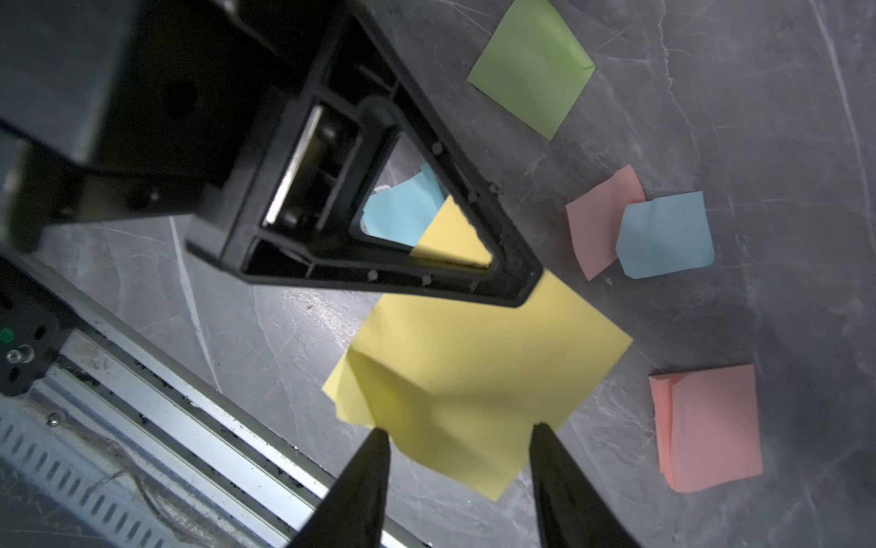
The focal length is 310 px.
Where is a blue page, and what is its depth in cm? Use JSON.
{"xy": [664, 240], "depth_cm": 22.0}
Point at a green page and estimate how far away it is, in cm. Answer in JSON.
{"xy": [534, 69], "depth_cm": 22.2}
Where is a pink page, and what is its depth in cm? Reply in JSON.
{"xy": [594, 212], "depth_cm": 22.3}
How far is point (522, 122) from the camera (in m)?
0.224
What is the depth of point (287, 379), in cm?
23.3
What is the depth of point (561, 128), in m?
0.223
